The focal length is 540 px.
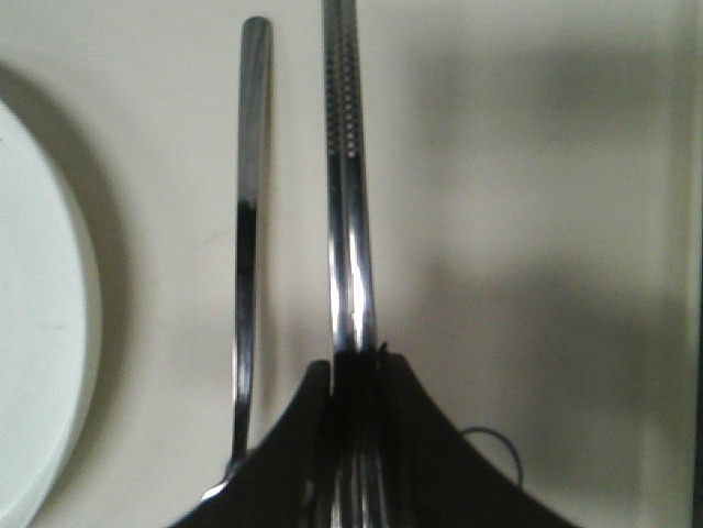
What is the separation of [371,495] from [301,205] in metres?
0.096

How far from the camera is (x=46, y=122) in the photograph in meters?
0.186

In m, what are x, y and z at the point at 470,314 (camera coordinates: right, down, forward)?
(0.037, 0.019, 0.162)

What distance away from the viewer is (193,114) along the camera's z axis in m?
0.178

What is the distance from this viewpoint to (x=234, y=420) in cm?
16.8

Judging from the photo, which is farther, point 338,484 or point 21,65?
point 21,65

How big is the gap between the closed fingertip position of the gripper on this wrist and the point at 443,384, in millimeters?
53

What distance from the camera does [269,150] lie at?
174 millimetres

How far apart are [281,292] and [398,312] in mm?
37

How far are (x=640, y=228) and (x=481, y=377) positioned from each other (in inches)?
2.43

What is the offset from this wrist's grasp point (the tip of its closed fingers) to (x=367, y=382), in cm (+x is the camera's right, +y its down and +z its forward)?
(0.1, -0.7, -1.3)

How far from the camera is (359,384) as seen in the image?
0.104 meters

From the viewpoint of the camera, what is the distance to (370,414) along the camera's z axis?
10.1 centimetres

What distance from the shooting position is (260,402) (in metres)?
0.171

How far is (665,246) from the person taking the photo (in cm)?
15.3

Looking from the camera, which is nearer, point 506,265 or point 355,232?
point 355,232

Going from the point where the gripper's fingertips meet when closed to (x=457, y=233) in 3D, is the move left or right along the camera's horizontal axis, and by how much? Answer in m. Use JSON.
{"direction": "right", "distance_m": 0.030}

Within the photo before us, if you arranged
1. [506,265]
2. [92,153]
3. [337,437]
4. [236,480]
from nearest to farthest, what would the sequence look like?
[236,480] < [337,437] < [506,265] < [92,153]

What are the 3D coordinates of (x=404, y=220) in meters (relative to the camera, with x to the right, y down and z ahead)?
(0.017, -0.009, 0.166)

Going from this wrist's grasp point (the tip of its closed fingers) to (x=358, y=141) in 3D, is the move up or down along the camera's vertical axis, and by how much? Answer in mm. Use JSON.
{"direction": "up", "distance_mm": 56}

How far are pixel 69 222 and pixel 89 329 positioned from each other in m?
0.033

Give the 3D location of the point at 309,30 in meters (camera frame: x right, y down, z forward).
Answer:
(-0.012, -0.070, 0.173)

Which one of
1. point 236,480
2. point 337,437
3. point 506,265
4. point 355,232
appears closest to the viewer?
point 236,480

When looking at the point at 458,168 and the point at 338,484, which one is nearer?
the point at 338,484

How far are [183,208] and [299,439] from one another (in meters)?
0.114

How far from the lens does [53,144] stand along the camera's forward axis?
0.185 meters
